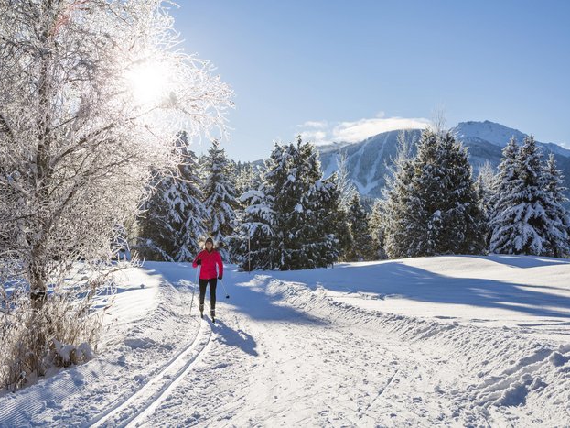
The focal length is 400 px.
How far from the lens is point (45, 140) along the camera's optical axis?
5842mm

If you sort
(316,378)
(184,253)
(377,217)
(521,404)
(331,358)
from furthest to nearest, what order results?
(377,217)
(184,253)
(331,358)
(316,378)
(521,404)

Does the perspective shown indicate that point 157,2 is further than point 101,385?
Yes

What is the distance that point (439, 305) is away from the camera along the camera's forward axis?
9801mm

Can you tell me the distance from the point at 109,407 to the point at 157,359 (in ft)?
6.19

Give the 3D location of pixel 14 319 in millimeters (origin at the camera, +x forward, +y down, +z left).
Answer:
(5421, 1431, 3684)

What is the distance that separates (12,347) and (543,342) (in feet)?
23.5

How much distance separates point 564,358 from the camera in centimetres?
486

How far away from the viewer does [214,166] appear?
3666 cm

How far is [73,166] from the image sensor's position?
6129 millimetres

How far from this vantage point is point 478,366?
5529 mm

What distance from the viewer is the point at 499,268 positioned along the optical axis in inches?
668

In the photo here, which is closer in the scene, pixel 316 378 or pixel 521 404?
pixel 521 404

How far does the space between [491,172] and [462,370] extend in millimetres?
55165

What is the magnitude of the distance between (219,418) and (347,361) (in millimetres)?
2524

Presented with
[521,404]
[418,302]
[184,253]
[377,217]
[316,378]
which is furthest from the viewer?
[377,217]

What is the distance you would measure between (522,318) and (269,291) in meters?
9.25

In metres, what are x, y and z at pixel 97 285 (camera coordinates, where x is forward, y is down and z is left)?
(6.66, 1.19, 3.12)

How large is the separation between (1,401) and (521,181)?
113ft

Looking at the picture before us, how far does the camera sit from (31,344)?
5642 millimetres

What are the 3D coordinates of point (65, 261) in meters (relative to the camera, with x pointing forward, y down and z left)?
(6.17, 0.73, 3.39)

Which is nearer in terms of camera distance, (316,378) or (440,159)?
(316,378)

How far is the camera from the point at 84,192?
6.04 meters
